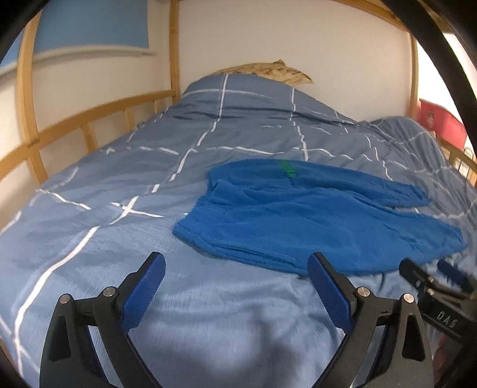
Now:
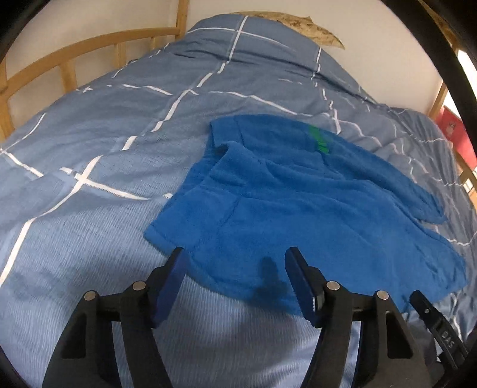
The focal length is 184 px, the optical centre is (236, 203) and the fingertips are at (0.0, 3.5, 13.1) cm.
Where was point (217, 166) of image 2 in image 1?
[212, 195]
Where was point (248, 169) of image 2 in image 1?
[231, 194]
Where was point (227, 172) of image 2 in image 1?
[218, 197]
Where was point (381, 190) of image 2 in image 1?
[340, 191]
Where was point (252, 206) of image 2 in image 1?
[234, 214]
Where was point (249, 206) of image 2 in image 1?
[233, 214]
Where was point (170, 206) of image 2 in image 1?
[187, 216]
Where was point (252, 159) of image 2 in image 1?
[234, 189]
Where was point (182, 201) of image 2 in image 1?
[193, 213]
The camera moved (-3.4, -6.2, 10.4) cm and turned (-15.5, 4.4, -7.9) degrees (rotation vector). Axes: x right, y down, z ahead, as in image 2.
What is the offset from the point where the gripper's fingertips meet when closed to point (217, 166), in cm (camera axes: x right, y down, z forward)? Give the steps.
Match in image 1: (212, 195)
Lens distortion: too large to triangulate
Estimated depth: about 17.2 cm
Right of the camera = (x - centre x) * depth / focal length = (217 - 236) * 17.2 / 184 = -1.8 cm
Down from the camera = (y - centre y) * depth / focal length = (166 - 203) * 17.2 / 184 = -3.5 cm
From the fingertips = (right, down, depth) - fingertips = (-1.8, -3.5, 17.2) - (0.0, 3.5, 13.1) = (-1.8, -7.0, 4.1) cm
If I closed now, would that point be between the fingertips? no
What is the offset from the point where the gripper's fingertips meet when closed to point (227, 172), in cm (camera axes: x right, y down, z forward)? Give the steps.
Match in image 1: (218, 197)
Lens distortion: small
Corrected for the turn = (218, 197) rotated by (15.5, -4.4, 7.9) degrees = (207, 142)
Shift in y = 142 - 172 = -30 px
Pixels from centre = 142 - 203 = -61 px
Depth = (focal length * move down - pixels from centre * move ahead) / shift = (184 * (-6.2) - (-61) * 10.4) / (-30) = (-1140.8 - (-634.4)) / (-30) = -506.4 / (-30) = 16.9 cm
Right of the camera = (x - centre x) * depth / focal length = (227 - 236) * 16.9 / 184 = -0.8 cm
Down from the camera = (y - centre y) * depth / focal length = (172 - 203) * 16.9 / 184 = -2.8 cm
From the fingertips = (right, down, depth) - fingertips = (-0.8, -2.8, 16.9) - (0.0, 3.5, 13.1) = (-0.8, -6.3, 3.8) cm
If I closed now, would that point be between the fingertips? no
